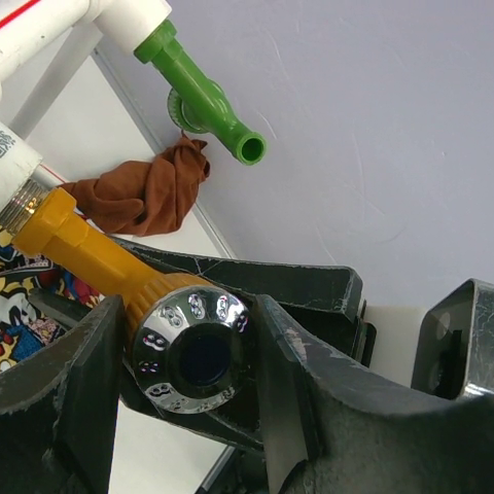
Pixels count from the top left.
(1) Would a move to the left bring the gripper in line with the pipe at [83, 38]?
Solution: yes
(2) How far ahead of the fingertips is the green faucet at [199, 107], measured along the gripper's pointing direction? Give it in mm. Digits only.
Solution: 153
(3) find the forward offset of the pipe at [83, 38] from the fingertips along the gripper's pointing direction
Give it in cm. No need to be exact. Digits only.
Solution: 31
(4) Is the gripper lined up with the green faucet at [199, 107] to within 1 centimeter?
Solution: no
